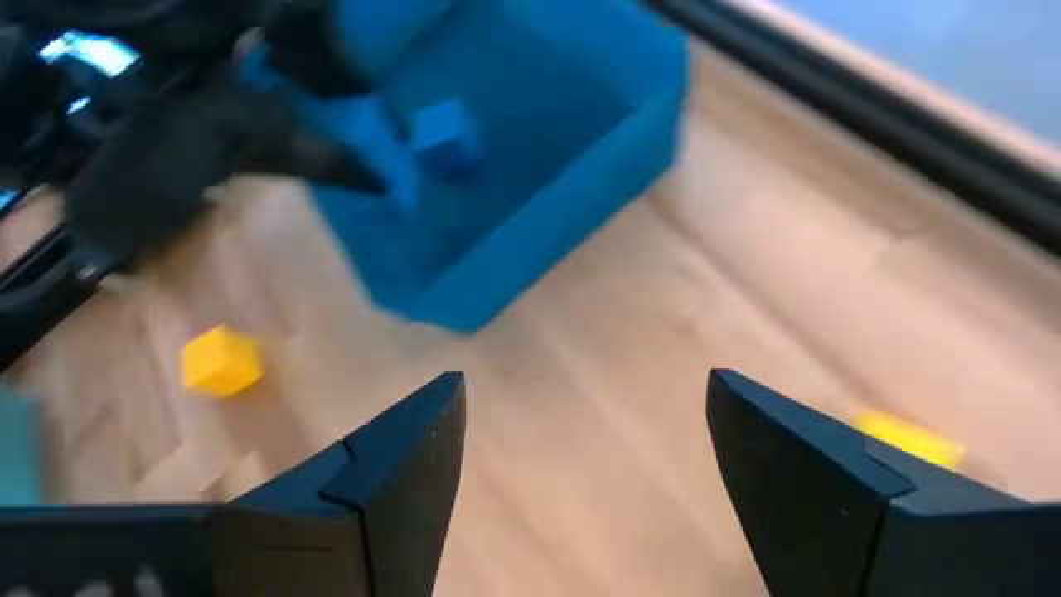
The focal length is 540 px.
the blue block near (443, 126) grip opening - 38 mm
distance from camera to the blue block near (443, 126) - 319 mm
